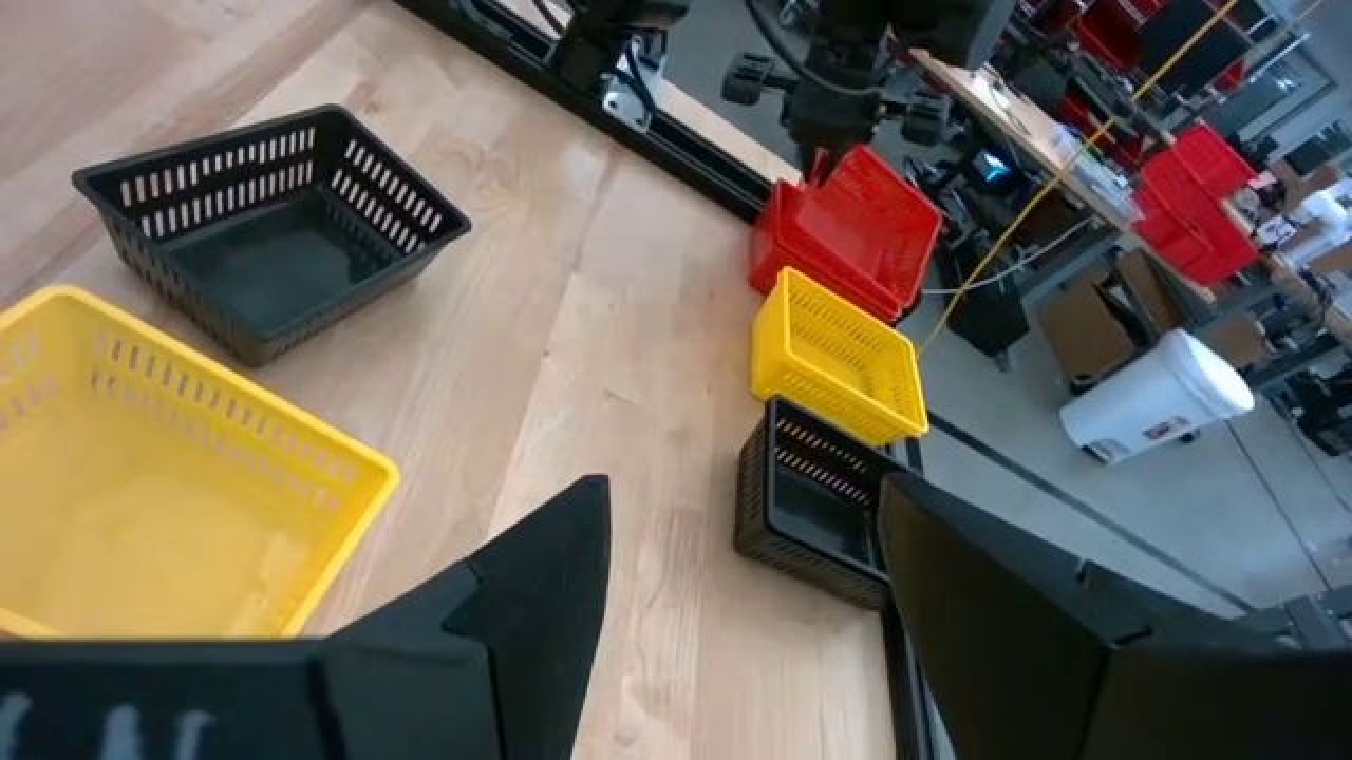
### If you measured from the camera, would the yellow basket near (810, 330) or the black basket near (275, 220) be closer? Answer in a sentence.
Between the black basket near (275, 220) and the yellow basket near (810, 330), the nearer to the camera turns out to be the black basket.

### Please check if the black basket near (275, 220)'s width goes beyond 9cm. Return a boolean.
True

